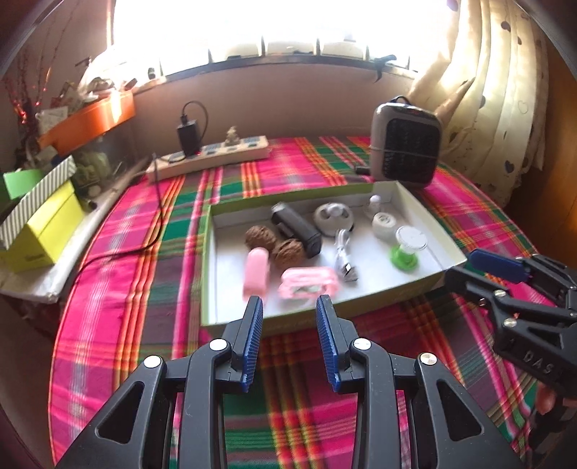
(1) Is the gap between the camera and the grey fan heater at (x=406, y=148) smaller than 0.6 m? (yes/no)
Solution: yes
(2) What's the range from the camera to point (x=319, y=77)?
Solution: 0.445 m
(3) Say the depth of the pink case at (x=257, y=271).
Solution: 0.181 m
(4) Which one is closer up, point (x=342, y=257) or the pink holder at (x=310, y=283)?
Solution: the pink holder at (x=310, y=283)
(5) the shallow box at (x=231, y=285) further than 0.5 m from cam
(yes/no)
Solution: no
